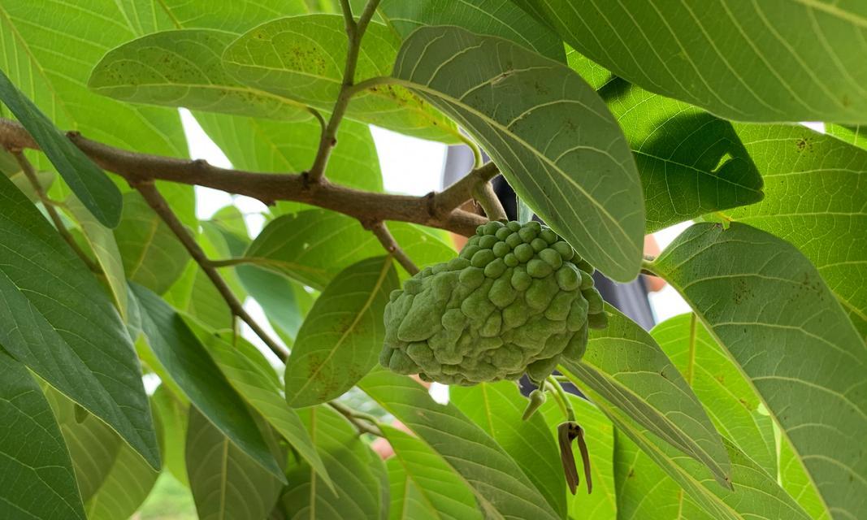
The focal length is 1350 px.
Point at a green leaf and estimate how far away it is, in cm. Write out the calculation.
Pixel: (538, 138)
Opposite edges: (428, 27), (642, 242)
Size in the image = sqrt((642 - 428)^2 + (242 - 27)^2) = 303 px
Physical size ≈ 9.7 cm
Distance from the camera = focal length * physical size / size in the image = 1350 * 9.7 / 303 = 43.2 cm
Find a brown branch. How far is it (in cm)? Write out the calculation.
Pixel: (205, 262)
Opposite edges: (139, 182), (283, 361)
Size in the image = sqrt((283 - 139)^2 + (361 - 182)^2) = 230 px
Physical size ≈ 11.4 cm
Distance from the camera = focal length * physical size / size in the image = 1350 * 11.4 / 230 = 66.9 cm
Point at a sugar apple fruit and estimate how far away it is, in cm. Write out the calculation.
Pixel: (494, 309)
Opposite edges: (383, 348), (591, 278)
Size in the image = sqrt((591 - 383)^2 + (348 - 278)^2) = 219 px
Physical size ≈ 7.9 cm
Distance from the camera = focal length * physical size / size in the image = 1350 * 7.9 / 219 = 48.7 cm
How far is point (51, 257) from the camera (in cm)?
51.7
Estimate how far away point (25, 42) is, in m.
0.674
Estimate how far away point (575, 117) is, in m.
0.419
